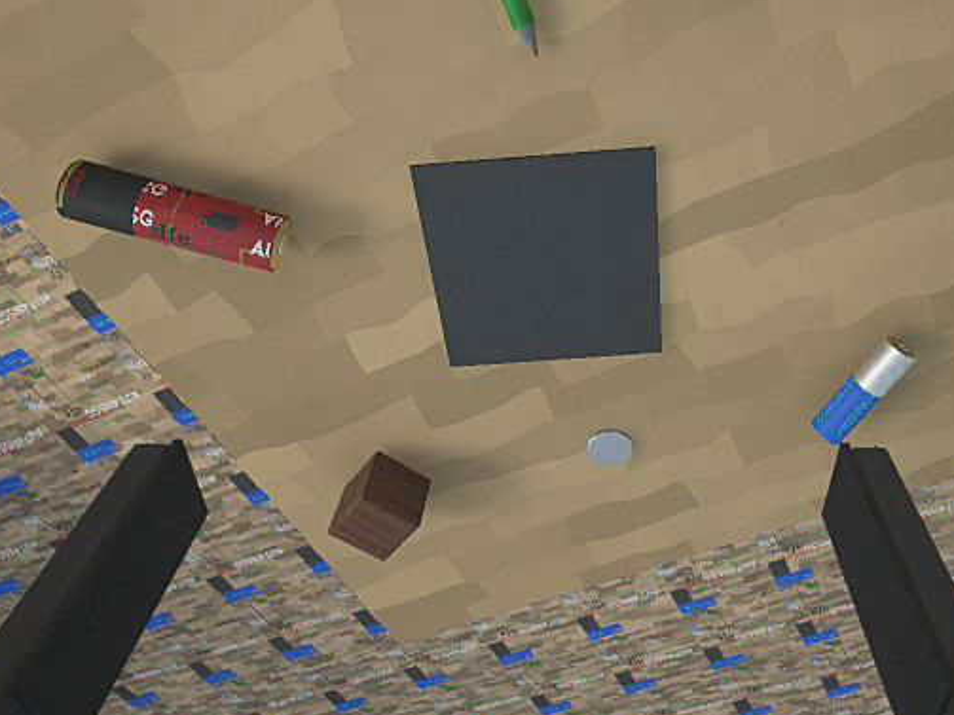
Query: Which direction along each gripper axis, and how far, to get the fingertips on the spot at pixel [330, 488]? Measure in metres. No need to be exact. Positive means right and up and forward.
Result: -0.10, -0.16, +0.15
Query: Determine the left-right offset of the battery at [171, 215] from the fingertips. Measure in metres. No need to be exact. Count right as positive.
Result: -0.13
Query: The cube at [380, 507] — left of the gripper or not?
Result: Yes.
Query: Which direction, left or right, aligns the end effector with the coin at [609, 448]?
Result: right
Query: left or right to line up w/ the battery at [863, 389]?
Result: right
